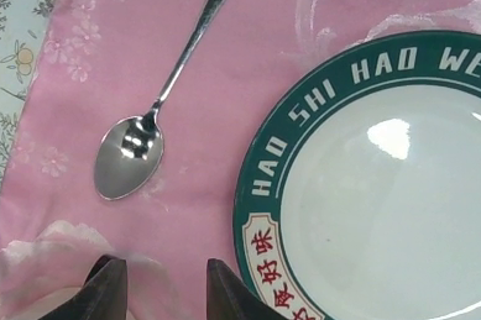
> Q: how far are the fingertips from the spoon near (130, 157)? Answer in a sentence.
The gap is 14 cm.
